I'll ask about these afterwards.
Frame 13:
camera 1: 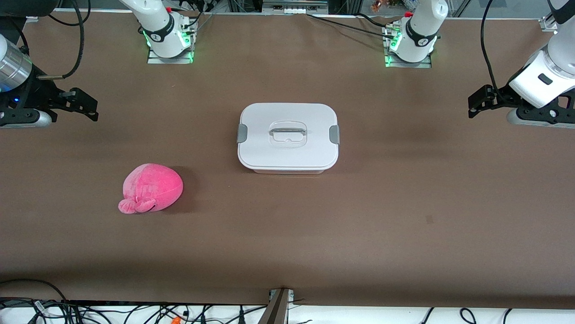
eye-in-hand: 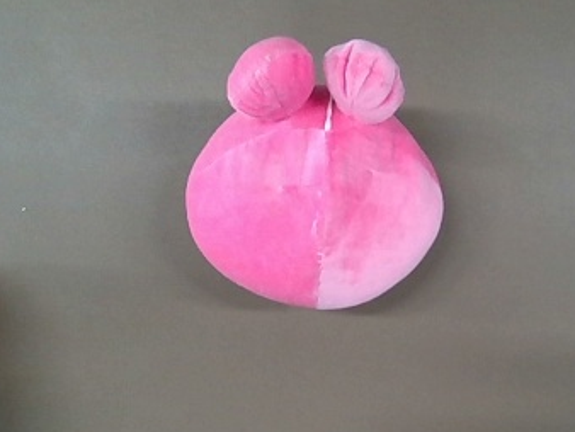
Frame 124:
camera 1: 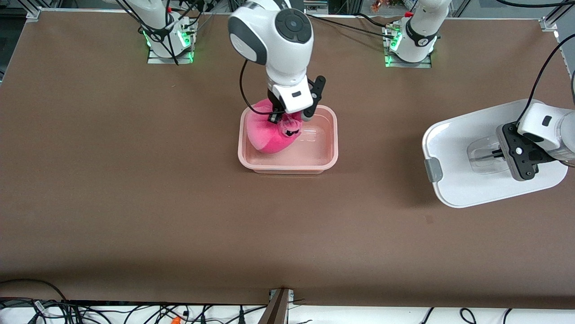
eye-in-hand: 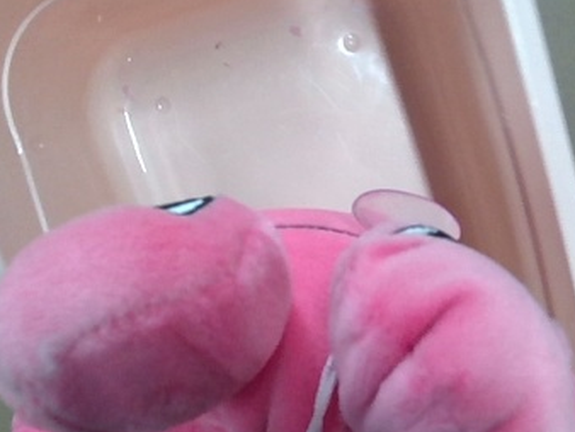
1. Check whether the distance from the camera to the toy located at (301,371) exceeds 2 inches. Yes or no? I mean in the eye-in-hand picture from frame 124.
yes
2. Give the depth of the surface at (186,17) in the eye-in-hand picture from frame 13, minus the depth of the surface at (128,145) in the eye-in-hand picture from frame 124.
6.8 inches
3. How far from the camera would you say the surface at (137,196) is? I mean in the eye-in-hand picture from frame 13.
22.9 inches
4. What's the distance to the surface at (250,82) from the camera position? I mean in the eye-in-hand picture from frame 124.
15.4 inches
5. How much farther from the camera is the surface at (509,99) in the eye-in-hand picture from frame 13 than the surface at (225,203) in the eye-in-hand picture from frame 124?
16.0 inches
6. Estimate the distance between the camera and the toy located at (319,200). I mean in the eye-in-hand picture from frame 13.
17.1 inches
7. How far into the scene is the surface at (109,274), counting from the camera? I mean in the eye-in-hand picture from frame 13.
23.0 inches
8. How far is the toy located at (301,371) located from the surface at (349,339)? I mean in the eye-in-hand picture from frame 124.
0.6 inches
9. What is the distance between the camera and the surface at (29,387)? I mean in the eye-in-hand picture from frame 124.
4.7 inches
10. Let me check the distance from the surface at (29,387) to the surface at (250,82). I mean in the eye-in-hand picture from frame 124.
11.6 inches
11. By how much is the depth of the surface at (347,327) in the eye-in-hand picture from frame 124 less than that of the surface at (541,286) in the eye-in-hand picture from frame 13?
17.0 inches
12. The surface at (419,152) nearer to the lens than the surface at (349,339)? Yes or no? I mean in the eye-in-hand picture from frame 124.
no
